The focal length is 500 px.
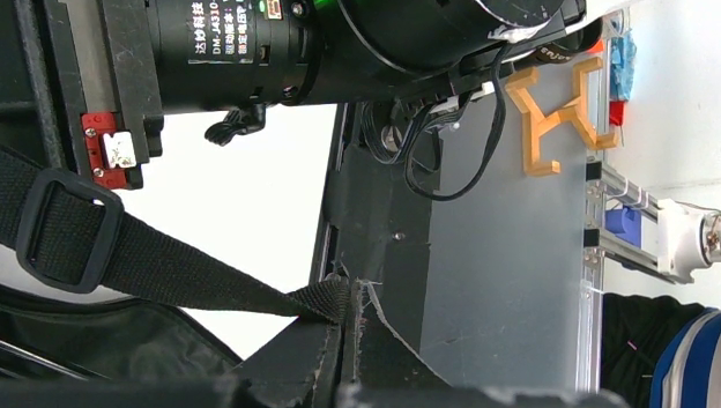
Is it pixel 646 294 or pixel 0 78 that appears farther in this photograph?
pixel 646 294

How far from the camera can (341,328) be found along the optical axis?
0.100 meters

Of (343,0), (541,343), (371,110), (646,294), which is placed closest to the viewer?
(343,0)

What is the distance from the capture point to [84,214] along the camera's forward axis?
4.25 inches

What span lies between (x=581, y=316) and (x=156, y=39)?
0.823 meters

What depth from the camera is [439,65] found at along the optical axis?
182 millimetres

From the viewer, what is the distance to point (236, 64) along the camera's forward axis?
0.550ft

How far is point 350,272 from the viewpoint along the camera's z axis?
504mm

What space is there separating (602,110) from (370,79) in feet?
2.861

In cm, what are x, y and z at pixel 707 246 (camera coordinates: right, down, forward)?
(68.9, 8.5, 97.0)

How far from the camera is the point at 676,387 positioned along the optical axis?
0.903m

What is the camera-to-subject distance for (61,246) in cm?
10.8

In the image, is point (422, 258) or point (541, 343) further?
point (541, 343)

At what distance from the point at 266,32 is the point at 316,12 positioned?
0.021 m

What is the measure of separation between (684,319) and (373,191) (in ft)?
2.891

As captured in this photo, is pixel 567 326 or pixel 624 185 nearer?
pixel 567 326

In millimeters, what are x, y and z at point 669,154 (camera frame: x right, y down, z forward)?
(1386, -222, 2218)

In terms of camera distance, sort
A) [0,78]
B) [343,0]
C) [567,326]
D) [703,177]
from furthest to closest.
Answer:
[703,177]
[567,326]
[343,0]
[0,78]

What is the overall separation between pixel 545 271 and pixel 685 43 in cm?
216.2

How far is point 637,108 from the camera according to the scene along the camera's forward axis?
93.13 inches

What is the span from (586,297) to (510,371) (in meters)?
0.251

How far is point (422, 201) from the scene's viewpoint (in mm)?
585

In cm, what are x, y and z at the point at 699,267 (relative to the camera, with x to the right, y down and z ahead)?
(69.0, 12.9, 99.3)
